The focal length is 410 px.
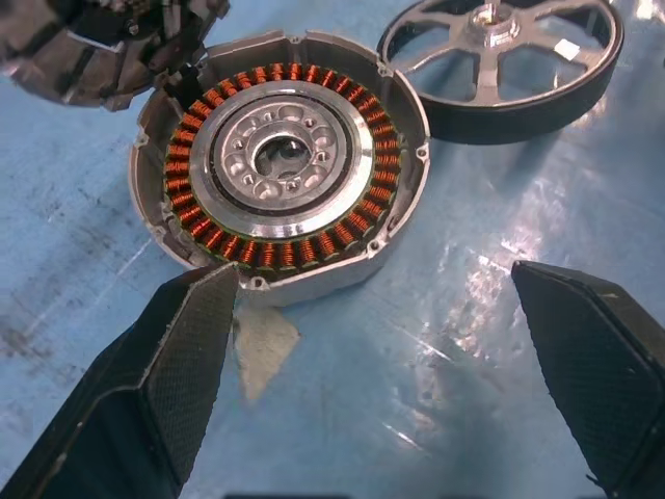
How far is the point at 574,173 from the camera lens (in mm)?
156

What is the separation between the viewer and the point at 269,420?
0.134 metres

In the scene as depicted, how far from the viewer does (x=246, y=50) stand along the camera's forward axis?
0.143 meters

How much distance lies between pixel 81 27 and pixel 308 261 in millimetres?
81

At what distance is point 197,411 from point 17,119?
0.172m

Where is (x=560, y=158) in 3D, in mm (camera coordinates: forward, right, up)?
(158, 88, 36)

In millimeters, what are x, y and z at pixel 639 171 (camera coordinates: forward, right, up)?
(154, 116, 30)

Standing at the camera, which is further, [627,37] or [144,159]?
[627,37]

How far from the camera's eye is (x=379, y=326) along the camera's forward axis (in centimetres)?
14.2

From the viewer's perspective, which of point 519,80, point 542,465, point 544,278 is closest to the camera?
point 544,278

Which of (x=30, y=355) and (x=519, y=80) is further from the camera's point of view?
(x=519, y=80)

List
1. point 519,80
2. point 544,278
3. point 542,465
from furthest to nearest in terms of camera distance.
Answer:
point 519,80
point 542,465
point 544,278

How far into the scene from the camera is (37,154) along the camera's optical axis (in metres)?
0.167

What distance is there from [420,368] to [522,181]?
0.081m

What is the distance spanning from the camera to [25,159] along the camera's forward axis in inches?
6.53

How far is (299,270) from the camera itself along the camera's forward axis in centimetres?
12.3

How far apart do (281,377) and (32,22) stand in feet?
0.379

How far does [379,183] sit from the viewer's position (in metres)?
0.130

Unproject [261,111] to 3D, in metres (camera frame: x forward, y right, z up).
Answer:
(0.139, -0.025, 0.047)

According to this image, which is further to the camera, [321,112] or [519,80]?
[519,80]

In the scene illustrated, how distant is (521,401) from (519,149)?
0.310 ft

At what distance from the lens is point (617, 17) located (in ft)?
0.452

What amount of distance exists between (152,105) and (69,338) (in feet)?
0.283
